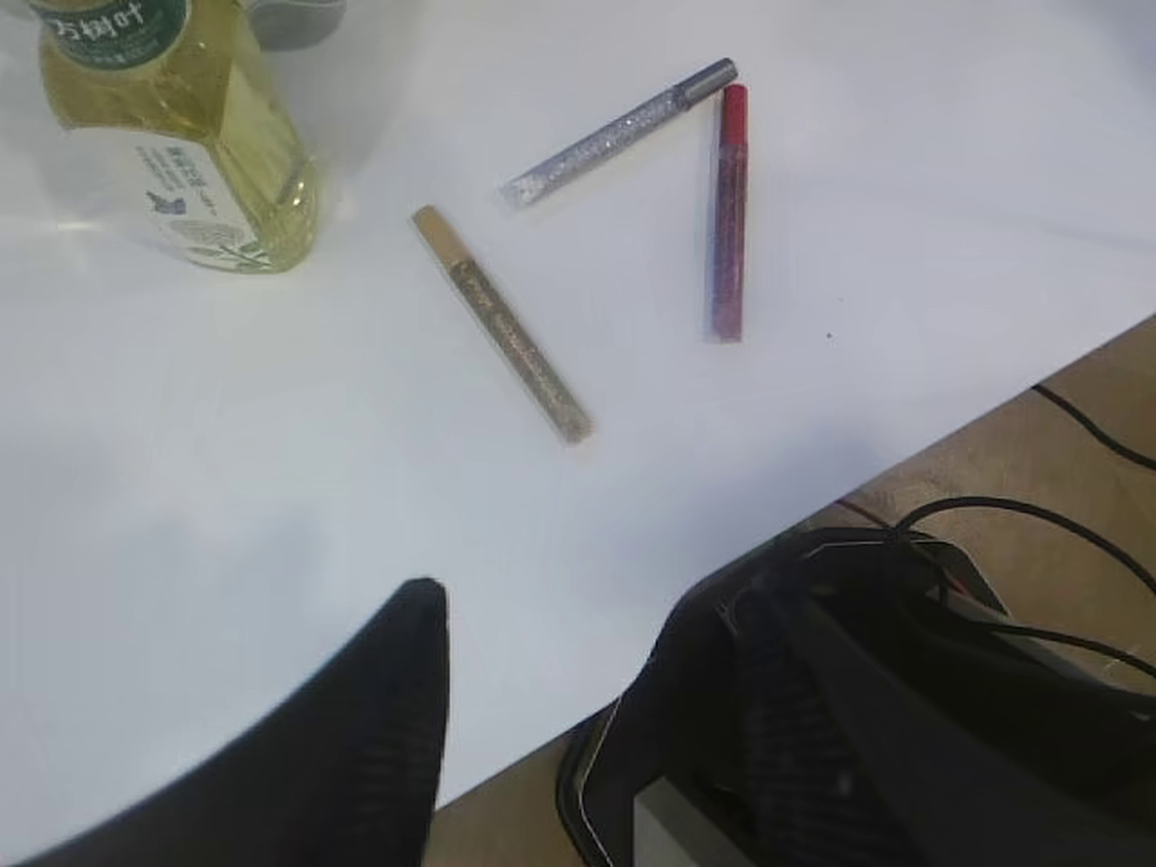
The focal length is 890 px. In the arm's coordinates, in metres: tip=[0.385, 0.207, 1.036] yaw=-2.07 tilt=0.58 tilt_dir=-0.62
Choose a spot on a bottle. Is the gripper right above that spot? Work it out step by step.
Bottle: pixel (179, 127)
Where the gripper would land: (537, 602)
Gap right in the picture ≈ -0.121 m
Gap up in the picture ≈ 0.151 m
Picture right, in the arm's axes = (cos(yaw), sin(yaw)) = (cos(-2.07), sin(-2.07)) = (-0.479, -0.878)
Picture up, in the arm's axes = (-sin(yaw), cos(yaw)) = (0.878, -0.479)
Move = gap right · picture right + gap up · picture up = -0.121 · (-0.479, -0.878) + 0.151 · (0.878, -0.479) = (0.191, 0.034) m
Goal = tip + move = (0.385, 0.207) + (0.191, 0.034) = (0.576, 0.241) m
Length of the move = √(0.191² + 0.034²) = 0.194 m
Lined up (within 0.02 m)? 0.194 ≥ 0.02, so no
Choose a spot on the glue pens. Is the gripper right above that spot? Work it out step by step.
Glue pens: pixel (501, 326)
Where the gripper would land: (537, 602)
Gap right in the picture ≈ -0.019 m
Gap up in the picture ≈ 0.123 m
Picture right, in the arm's axes = (cos(yaw), sin(yaw)) = (cos(-2.07), sin(-2.07)) = (-0.479, -0.878)
Picture up, in the arm's axes = (-sin(yaw), cos(yaw)) = (0.878, -0.479)
Move = gap right · picture right + gap up · picture up = -0.019 · (-0.479, -0.878) + 0.123 · (0.878, -0.479) = (0.117, -0.042) m
Goal = tip + move = (0.385, 0.207) + (0.117, -0.042) = (0.502, 0.165) m
Length of the move = √(0.117² + (-0.042)²) = 0.124 m
Lined up (within 0.02 m)? 0.124 ≥ 0.02, so no
